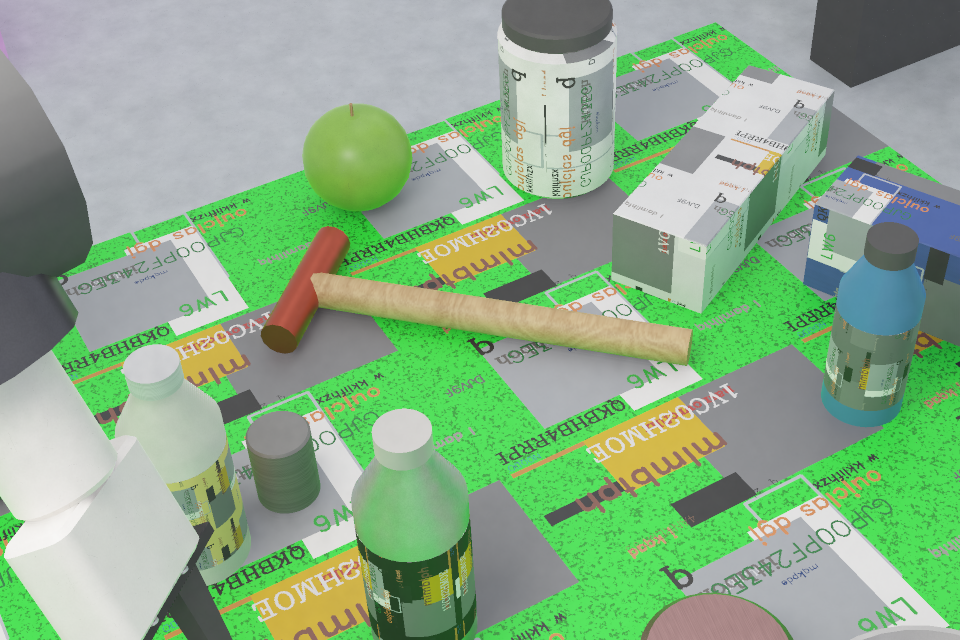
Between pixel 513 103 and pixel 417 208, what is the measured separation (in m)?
0.11

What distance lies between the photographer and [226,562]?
836 mm

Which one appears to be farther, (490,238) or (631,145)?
(631,145)

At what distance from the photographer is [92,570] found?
0.54 meters

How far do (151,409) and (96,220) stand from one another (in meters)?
1.71

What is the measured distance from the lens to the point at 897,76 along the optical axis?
2606 millimetres

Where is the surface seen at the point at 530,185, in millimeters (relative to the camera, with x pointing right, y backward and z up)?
(39, -1093, 104)

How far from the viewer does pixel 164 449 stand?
2.509 feet

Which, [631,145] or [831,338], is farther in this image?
[631,145]

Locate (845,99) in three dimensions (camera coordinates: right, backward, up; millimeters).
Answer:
(660, -2559, 398)

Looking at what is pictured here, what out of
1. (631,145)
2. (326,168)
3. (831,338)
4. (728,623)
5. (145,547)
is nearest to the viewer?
(145,547)

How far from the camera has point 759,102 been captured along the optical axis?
3.533 feet

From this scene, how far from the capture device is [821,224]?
0.97m

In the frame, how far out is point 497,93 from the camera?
2.62 m

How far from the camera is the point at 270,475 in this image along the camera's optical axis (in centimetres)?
85.4

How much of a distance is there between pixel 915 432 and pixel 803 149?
261 millimetres

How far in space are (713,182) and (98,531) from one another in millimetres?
580
